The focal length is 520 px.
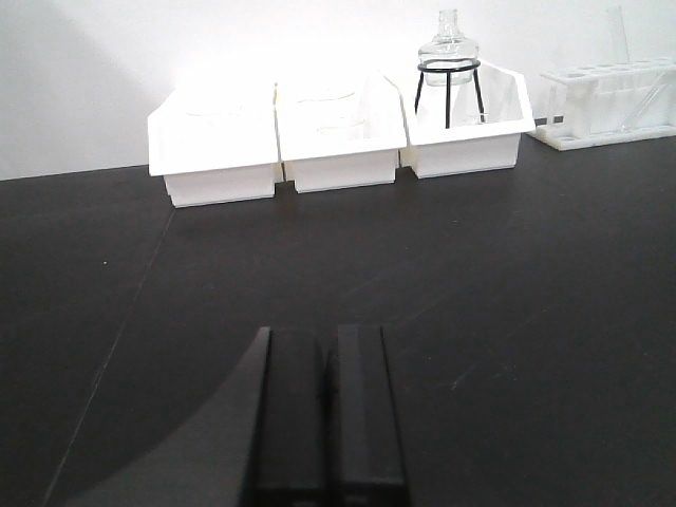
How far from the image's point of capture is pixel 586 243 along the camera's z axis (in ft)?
1.566

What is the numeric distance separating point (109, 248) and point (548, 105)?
0.659 metres

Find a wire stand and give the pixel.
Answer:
(449, 63)

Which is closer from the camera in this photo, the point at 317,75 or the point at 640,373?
the point at 640,373

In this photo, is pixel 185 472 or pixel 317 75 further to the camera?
pixel 317 75

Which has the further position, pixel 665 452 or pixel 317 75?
pixel 317 75

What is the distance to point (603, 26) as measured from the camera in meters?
0.806

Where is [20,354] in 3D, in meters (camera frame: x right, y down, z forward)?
(-0.233, 0.095, 0.402)

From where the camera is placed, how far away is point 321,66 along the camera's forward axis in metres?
0.791

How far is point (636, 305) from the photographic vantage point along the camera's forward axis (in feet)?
1.272

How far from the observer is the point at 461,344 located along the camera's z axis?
1.201 feet

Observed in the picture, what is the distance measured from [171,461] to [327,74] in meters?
0.774

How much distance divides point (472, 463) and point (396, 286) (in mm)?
181

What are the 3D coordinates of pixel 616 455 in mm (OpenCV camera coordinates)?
(153, 118, 274)

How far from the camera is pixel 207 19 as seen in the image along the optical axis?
0.746m

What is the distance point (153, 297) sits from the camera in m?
0.463

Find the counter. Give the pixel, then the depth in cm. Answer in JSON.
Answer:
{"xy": [528, 296], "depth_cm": 41.2}

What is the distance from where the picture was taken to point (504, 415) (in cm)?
30.6

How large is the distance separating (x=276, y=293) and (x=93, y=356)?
149 mm
